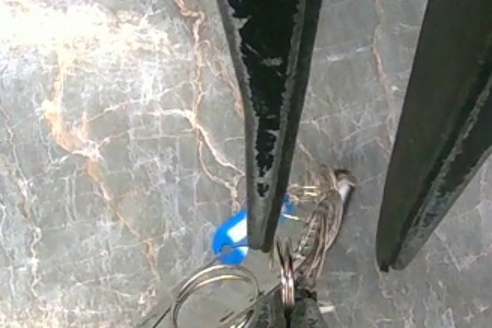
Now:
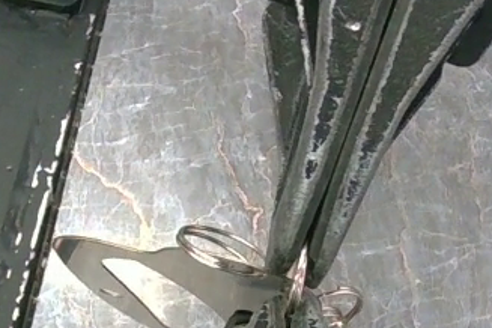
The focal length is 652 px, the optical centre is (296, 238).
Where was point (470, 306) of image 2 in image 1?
hidden
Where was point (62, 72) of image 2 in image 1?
out of view
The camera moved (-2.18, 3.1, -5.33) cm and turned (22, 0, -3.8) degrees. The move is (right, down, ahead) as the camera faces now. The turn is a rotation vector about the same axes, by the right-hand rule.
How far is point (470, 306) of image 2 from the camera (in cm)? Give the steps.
Same point in image 1: hidden, so can't triangulate
Depth by eye ≈ 39.0 cm
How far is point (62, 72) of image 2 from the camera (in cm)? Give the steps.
Same point in image 1: out of view, so can't triangulate
Depth by eye ≈ 38.8 cm
